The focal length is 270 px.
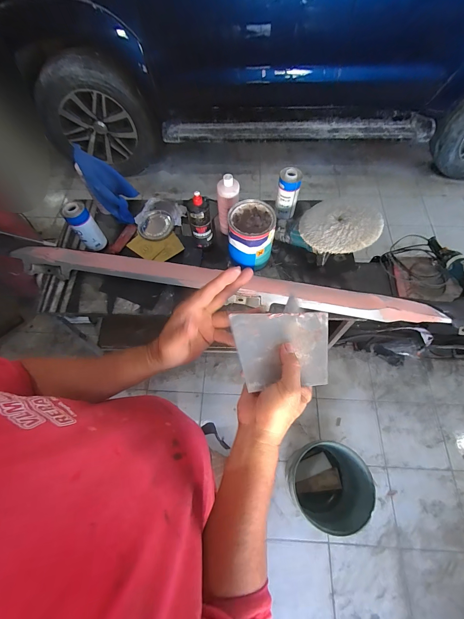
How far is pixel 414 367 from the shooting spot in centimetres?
154.8

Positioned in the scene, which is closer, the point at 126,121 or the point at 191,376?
the point at 191,376

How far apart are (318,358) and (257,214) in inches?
30.35

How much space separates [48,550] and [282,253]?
1.07m

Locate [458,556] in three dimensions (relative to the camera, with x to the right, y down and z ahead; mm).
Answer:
(1000, 1093, 1197)

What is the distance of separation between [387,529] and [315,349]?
1399mm

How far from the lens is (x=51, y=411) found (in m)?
0.28

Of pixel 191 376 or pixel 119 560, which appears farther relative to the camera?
pixel 191 376

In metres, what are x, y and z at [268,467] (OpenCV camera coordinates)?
(0.043, 0.185, 0.319)

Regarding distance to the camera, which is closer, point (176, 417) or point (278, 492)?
point (176, 417)

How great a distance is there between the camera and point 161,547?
0.778 feet

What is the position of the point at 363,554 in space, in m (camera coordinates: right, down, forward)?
(0.584, 1.087, 1.198)

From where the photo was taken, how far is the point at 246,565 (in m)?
0.29

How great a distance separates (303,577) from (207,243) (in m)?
1.49

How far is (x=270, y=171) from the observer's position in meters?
2.43

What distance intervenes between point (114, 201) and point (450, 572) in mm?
2140

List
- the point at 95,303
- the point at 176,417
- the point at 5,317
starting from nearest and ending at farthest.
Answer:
the point at 176,417
the point at 95,303
the point at 5,317

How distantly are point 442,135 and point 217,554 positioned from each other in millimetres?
2905

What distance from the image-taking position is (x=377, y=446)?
1356 millimetres

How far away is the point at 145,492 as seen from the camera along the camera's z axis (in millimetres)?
275

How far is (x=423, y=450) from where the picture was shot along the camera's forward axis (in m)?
1.38

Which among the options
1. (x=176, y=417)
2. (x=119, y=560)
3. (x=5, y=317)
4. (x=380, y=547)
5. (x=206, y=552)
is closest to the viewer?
(x=119, y=560)

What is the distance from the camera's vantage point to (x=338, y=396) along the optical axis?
1.49m
